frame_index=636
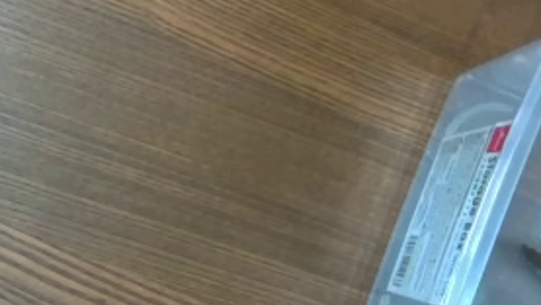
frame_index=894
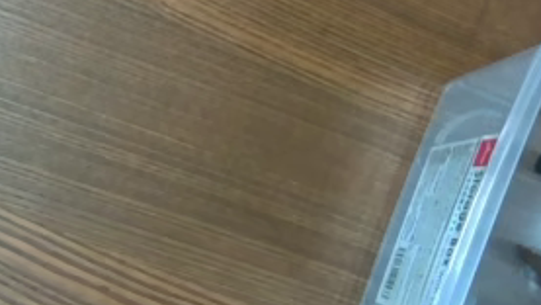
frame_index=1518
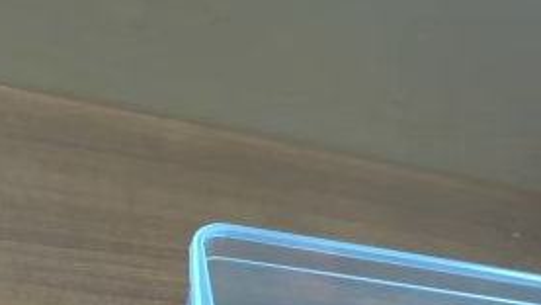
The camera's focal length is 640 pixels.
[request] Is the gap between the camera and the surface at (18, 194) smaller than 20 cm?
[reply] Nope
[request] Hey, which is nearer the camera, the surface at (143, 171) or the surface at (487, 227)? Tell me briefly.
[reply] Looks like the surface at (143, 171).
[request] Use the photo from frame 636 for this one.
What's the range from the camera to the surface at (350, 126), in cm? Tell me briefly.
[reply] The camera is 34.2 cm from the surface at (350, 126).
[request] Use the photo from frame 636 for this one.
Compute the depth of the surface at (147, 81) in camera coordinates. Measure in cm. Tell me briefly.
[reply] The surface at (147, 81) sits about 31.7 cm away.
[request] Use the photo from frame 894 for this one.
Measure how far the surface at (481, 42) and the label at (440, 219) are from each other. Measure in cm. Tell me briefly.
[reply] It's about 12.6 cm.
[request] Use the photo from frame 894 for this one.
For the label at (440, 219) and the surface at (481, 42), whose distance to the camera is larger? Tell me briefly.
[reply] Probably the surface at (481, 42).
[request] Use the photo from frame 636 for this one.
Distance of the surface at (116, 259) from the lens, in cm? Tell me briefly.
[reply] Estimated at 30.9 cm.
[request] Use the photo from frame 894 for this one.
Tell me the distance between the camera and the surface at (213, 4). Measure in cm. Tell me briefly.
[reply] 32.4 cm.
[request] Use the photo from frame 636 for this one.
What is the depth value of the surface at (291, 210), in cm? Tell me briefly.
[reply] Close to 33.2 cm.
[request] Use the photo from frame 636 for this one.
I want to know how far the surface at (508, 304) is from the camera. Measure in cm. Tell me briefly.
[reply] About 36.0 cm.
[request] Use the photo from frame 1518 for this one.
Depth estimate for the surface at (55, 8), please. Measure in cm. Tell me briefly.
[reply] Roughly 55.9 cm from the viewpoint.
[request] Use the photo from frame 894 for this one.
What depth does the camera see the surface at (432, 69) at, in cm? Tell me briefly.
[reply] About 35.1 cm from the camera.
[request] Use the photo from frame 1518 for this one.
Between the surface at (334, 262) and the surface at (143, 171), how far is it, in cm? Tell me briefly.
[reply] 24.9 cm
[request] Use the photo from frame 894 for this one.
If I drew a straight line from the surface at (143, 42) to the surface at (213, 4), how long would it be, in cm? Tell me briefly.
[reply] Around 4.0 cm.
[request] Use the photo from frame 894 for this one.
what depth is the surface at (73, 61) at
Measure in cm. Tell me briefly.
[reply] The surface at (73, 61) sits about 30.5 cm away.
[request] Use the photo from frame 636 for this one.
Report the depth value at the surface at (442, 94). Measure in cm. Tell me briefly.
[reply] Depth: 35.5 cm.
